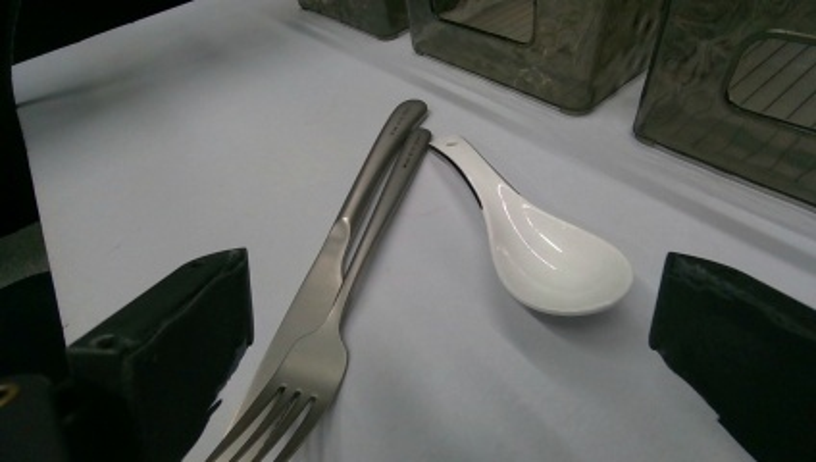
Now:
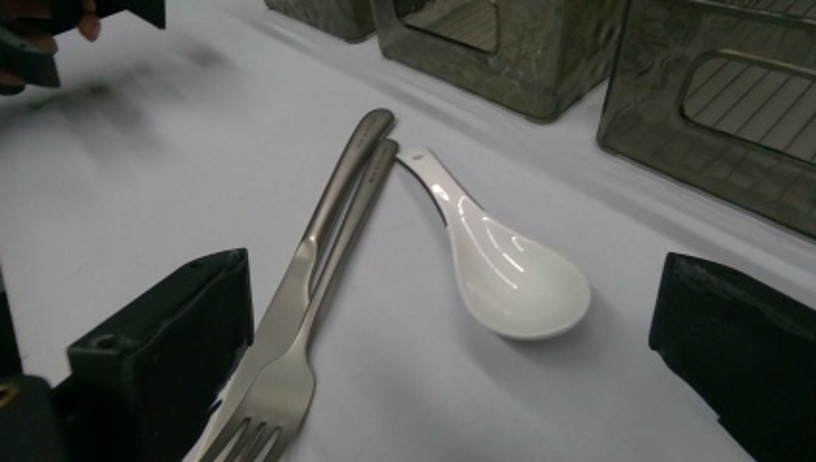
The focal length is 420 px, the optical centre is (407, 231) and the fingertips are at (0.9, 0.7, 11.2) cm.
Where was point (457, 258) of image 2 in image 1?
[493, 241]
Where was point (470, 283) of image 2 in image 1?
[507, 264]
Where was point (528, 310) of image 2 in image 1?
[566, 289]
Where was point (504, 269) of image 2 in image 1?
[542, 251]
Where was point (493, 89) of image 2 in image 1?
[527, 82]
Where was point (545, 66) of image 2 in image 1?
[581, 58]
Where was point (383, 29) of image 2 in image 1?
[417, 25]
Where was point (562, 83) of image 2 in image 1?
[598, 76]
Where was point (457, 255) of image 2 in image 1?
[493, 237]
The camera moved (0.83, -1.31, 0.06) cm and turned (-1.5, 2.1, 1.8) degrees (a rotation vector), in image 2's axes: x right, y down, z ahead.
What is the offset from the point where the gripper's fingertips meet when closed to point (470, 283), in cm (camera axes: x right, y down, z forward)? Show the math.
In image 1: (507, 264)
Lens distortion: small
With the camera's turn undone = (507, 264) rotated by (1.5, -2.1, -1.8) degrees = (492, 250)
Shift in y = 250 - 283 = -33 px
Pixels from centre = 250 - 231 = 19 px
Depth = (focal length × move down - pixels from centre × move ahead) / shift = (420 × (-1.31) - 19 × 0.06) / (-33) = (-550.2 - 1.14) / (-33) = -551.34 / (-33) = 16.7 cm
Right of the camera = (x - centre x) × depth / focal length = (470 - 407) × 16.7 / 420 = 2.5 cm
Down from the camera = (y - centre y) × depth / focal length = (283 - 231) × 16.7 / 420 = 2.1 cm
Offset = (right, down, depth) - fingertips = (2.5, 2.1, 16.7) - (0.9, 0.7, 11.2) = (1.6, 1.4, 5.5) cm
Would the fingertips close on that exact spot? no
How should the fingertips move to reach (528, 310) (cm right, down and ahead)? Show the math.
In image 1: (566, 289)
Lens distortion: small
With the camera's turn undone = (566, 289) rotated by (1.5, -2.1, -1.8) degrees = (550, 272)
Shift in y = 272 - 310 = -38 px
Pixels from centre = 272 - 231 = 41 px
Depth = (focal length × move down - pixels from centre × move ahead) / shift = (420 × (-1.31) - 41 × 0.06) / (-38) = (-550.2 - 2.46) / (-38) = -552.66 / (-38) = 14.5 cm
Right of the camera = (x - centre x) × depth / focal length = (528 - 407) × 14.5 / 420 = 4.2 cm
Down from the camera = (y - centre y) × depth / focal length = (310 - 231) × 14.5 / 420 = 2.7 cm
Offset = (right, down, depth) - fingertips = (4.2, 2.7, 14.5) - (0.9, 0.7, 11.2) = (3.3, 2.0, 3.3) cm
Would the fingertips close on that exact spot? no
